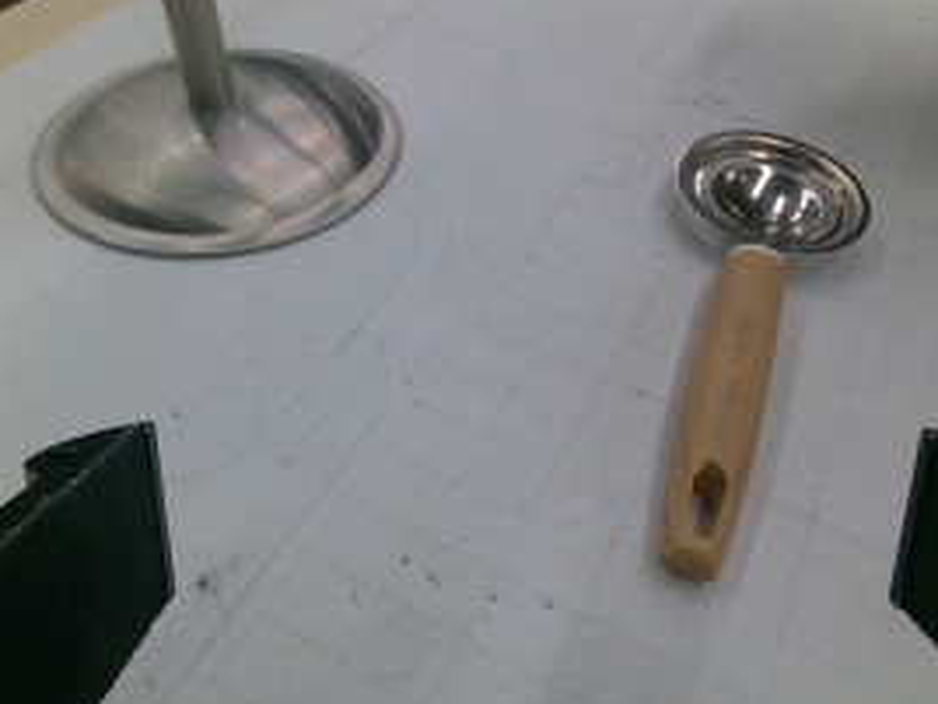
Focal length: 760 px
Prompt: If the camera turned toward the handle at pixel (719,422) and badly overshot, from which edge of the view would the handle leave, left or right?
[a] right [b] left
Response: [b]

Prompt: Which way should the handle be pushed to move it toward the middle of the photo, right or left?
[a] right [b] left
Response: [b]

